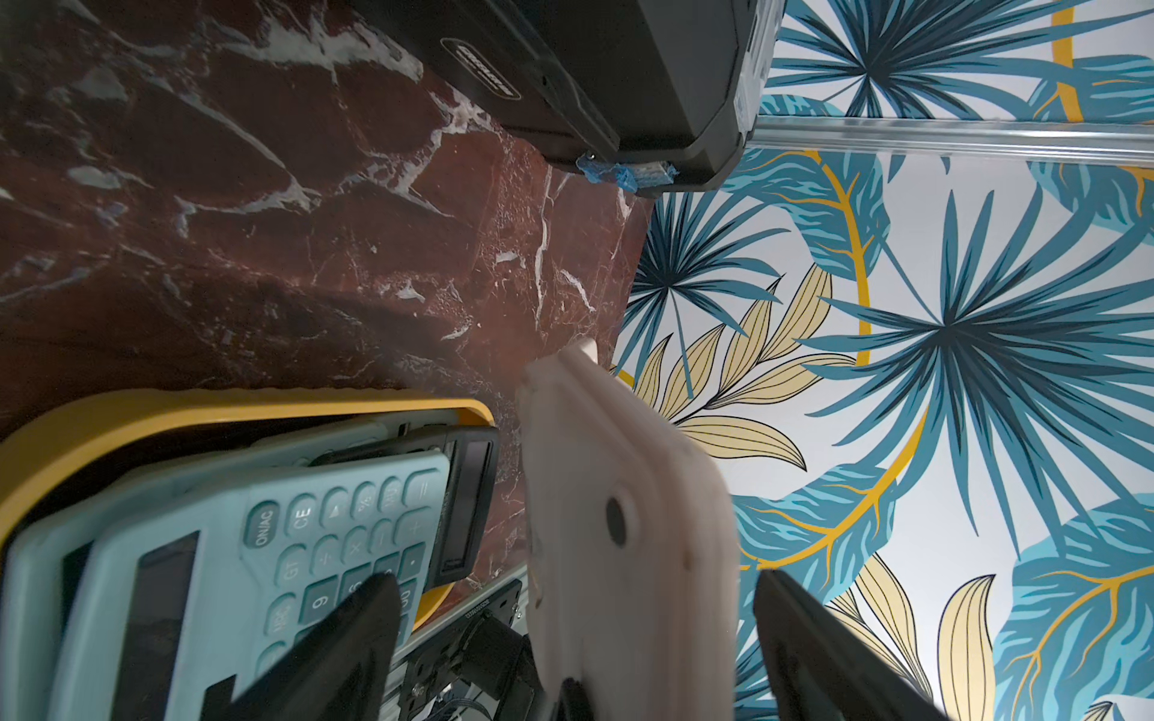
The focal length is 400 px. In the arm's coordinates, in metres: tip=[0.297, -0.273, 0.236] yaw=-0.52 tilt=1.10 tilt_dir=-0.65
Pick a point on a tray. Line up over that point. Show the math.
Tray: at (189, 405)
Going straight down, the gripper lands at: (139, 350)
Error right in the image ≈ -0.008 m (measured parallel to the ground, though from here the point appears right of the landing spot)
Error up in the image ≈ 0.000 m
Image right, in the arm's axes = (cos(yaw), sin(yaw)) = (cos(-0.52), sin(-0.52)) = (0.868, -0.497)
Image up, in the arm's axes = (-sin(yaw), cos(yaw)) = (0.497, 0.868)
Move = error right * image right + error up * image up = -0.008 * (0.868, -0.497) + 0.000 * (0.497, 0.868) = (-0.007, 0.004) m
New position = tip + move = (0.297, -0.273) + (-0.007, 0.004) = (0.290, -0.269) m
Length of the move = sqrt((-0.007)^2 + 0.004^2) = 0.008 m
Lined up before moving (within 0.02 m)? 0.008 < 0.02, so yes
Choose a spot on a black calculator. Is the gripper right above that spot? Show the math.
Black calculator: at (470, 499)
Going straight down, the gripper lands at: (139, 350)
Error right in the image ≈ 0.097 m
Error up in the image ≈ -0.162 m
Image right, in the arm's axes = (cos(yaw), sin(yaw)) = (cos(-0.52), sin(-0.52)) = (0.868, -0.497)
Image up, in the arm's axes = (-sin(yaw), cos(yaw)) = (0.497, 0.868)
Move = error right * image right + error up * image up = 0.097 * (0.868, -0.497) + (-0.162) * (0.497, 0.868) = (0.004, -0.189) m
New position = tip + move = (0.297, -0.273) + (0.004, -0.189) = (0.301, -0.462) m
Length of the move = sqrt(0.004^2 + (-0.189)^2) = 0.189 m
Lined up (within 0.02 m)? 0.189 >= 0.02, so no
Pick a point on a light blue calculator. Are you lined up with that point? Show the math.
Light blue calculator: at (282, 561)
Going straight down, the gripper lands at: (139, 350)
Error right in the image ≈ -0.015 m (measured parallel to the ground, though from here the point appears right of the landing spot)
Error up in the image ≈ -0.064 m
Image right, in the arm's axes = (cos(yaw), sin(yaw)) = (cos(-0.52), sin(-0.52)) = (0.868, -0.497)
Image up, in the arm's axes = (-sin(yaw), cos(yaw)) = (0.497, 0.868)
Move = error right * image right + error up * image up = -0.015 * (0.868, -0.497) + (-0.064) * (0.497, 0.868) = (-0.045, -0.048) m
New position = tip + move = (0.297, -0.273) + (-0.045, -0.048) = (0.252, -0.321) m
Length of the move = sqrt((-0.045)^2 + (-0.048)^2) = 0.066 m
Lined up (within 0.02 m)? 0.066 >= 0.02, so no
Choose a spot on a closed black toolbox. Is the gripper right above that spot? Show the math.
Closed black toolbox: at (592, 62)
Going straight down, the gripper lands at: (139, 350)
Error right in the image ≈ 0.175 m
Error up in the image ≈ 0.098 m
Image right, in the arm's axes = (cos(yaw), sin(yaw)) = (cos(-0.52), sin(-0.52)) = (0.868, -0.497)
Image up, in the arm's axes = (-sin(yaw), cos(yaw)) = (0.497, 0.868)
Move = error right * image right + error up * image up = 0.175 * (0.868, -0.497) + 0.098 * (0.497, 0.868) = (0.201, -0.002) m
New position = tip + move = (0.297, -0.273) + (0.201, -0.002) = (0.498, -0.275) m
Length of the move = sqrt(0.201^2 + (-0.002)^2) = 0.201 m
Lined up (within 0.02 m)? 0.201 >= 0.02, so no
